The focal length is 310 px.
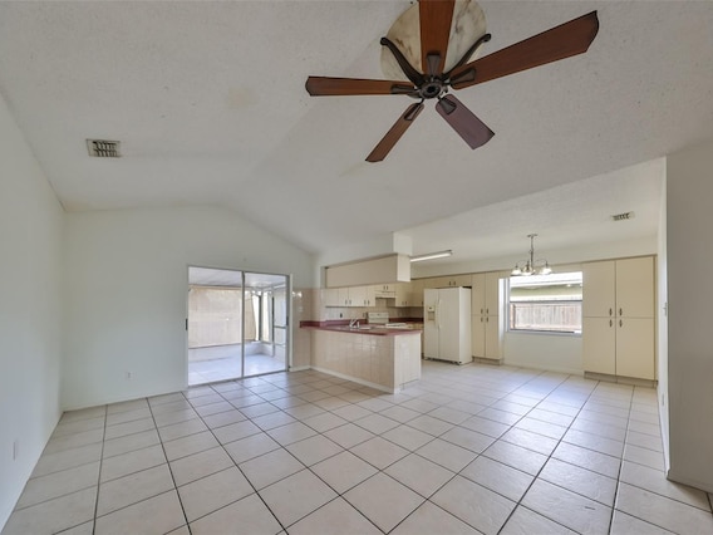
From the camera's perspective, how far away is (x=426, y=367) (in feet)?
21.0

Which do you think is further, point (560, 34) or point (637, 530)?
point (637, 530)

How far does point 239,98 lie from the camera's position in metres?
2.24

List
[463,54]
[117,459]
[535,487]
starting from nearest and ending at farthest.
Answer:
[463,54]
[535,487]
[117,459]

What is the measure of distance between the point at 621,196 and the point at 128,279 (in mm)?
6251

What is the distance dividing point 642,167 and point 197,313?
6903 mm

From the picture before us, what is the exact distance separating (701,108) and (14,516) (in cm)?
512

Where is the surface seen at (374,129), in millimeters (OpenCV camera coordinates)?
(166, -1196, 2690)

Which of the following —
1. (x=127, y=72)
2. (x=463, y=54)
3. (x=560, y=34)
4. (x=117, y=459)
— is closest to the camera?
(x=560, y=34)

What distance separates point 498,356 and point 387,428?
4154 mm

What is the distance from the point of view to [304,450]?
286 centimetres

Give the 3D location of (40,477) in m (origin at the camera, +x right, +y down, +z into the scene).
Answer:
(-2.44, 1.63, 2.51)

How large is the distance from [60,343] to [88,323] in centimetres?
38

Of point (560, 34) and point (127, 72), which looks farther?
point (127, 72)

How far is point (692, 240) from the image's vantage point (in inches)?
85.1

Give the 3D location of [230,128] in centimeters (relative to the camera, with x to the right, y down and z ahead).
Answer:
(-106, -117, 267)

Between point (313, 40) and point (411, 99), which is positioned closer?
point (313, 40)

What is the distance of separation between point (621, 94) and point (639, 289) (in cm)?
420

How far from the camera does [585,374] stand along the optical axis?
528cm

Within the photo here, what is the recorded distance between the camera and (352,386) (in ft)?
16.6

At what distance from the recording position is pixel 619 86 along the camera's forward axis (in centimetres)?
189

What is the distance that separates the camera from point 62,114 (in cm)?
210

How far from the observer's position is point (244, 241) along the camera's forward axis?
565cm
